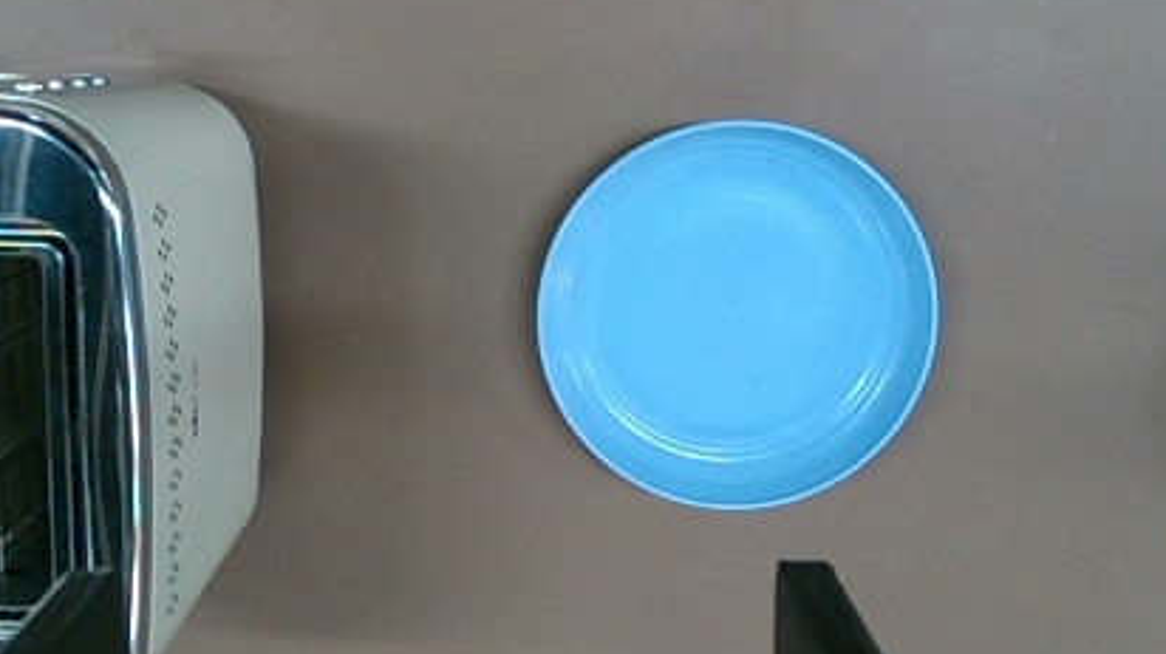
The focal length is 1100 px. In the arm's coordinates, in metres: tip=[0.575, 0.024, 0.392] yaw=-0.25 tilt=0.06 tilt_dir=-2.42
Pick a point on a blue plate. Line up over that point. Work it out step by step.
Blue plate: pixel (740, 290)
Going straight down, the gripper lands at: (534, 190)
Gap right in the image ≈ 0.104 m
Gap up in the image ≈ -0.052 m
Image right, in the arm's axes = (cos(yaw), sin(yaw)) = (cos(-0.25), sin(-0.25)) = (0.969, -0.247)
Image up, in the arm's axes = (-sin(yaw), cos(yaw)) = (0.247, 0.969)
Move = gap right × image right + gap up × image up = 0.104 × (0.969, -0.247) + (-0.052) × (0.247, 0.969) = (0.088, -0.076) m
New position = tip + move = (0.575, 0.024) + (0.088, -0.076) = (0.663, -0.052) m
Distance to move = √(0.088² + (-0.076)²) = 0.116 m
Lined up already (within 0.02 m)? 0.116 ≥ 0.02, so no
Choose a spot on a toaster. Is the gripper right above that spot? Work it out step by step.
Toaster: pixel (60, 222)
Going straight down, the gripper lands at: (534, 190)
Gap right in the image ≈ -0.159 m
Gap up in the image ≈ 0.020 m (measured in the arm's xy plane; from this camera angle, the point appears below the landing spot)
Image right, in the arm's axes = (cos(yaw), sin(yaw)) = (cos(-0.25), sin(-0.25)) = (0.969, -0.247)
Image up, in the arm's axes = (-sin(yaw), cos(yaw)) = (0.247, 0.969)
Move = gap right × image right + gap up × image up = -0.159 × (0.969, -0.247) + 0.020 × (0.247, 0.969) = (-0.149, 0.059) m
New position = tip + move = (0.575, 0.024) + (-0.149, 0.059) = (0.426, 0.083) m
Distance to move = √((-0.149)² + 0.059²) = 0.160 m
Lined up (within 0.02 m)? 0.160 ≥ 0.02, so no
